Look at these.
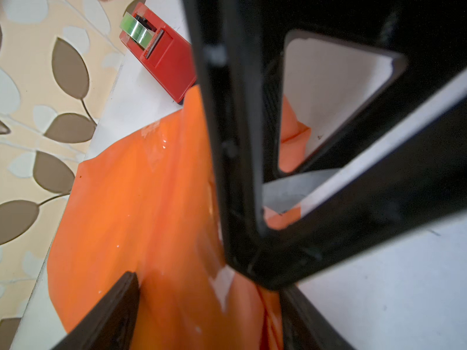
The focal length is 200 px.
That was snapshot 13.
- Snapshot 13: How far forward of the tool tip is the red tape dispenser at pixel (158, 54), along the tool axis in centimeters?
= 18.4
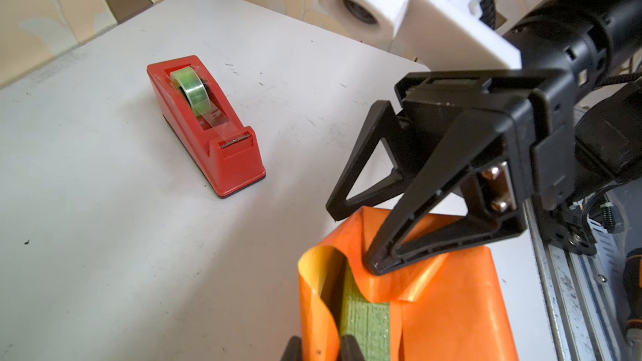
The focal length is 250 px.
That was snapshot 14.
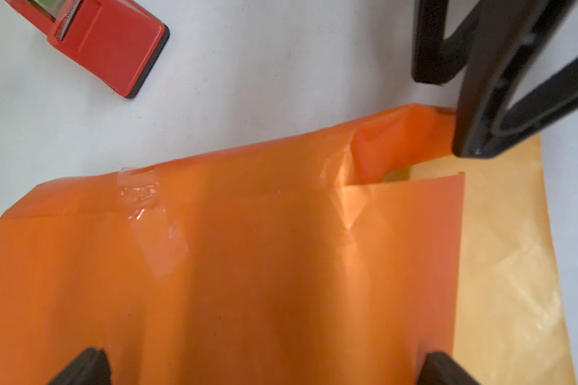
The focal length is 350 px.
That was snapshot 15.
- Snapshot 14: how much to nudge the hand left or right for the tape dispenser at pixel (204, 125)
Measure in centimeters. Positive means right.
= -12.6
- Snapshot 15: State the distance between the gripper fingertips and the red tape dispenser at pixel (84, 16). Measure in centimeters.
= 23.3
